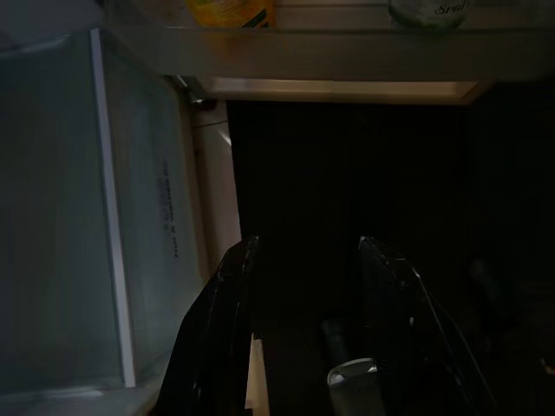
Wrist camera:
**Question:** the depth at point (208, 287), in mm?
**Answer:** about 81 mm

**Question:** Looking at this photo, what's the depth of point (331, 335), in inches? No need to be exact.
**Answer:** about 27 in

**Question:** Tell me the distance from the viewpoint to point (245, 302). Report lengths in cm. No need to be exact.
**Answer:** about 8 cm

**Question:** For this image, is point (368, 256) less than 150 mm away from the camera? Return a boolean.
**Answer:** true

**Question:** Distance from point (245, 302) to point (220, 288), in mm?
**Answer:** about 6 mm

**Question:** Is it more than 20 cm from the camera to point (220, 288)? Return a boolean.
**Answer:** false

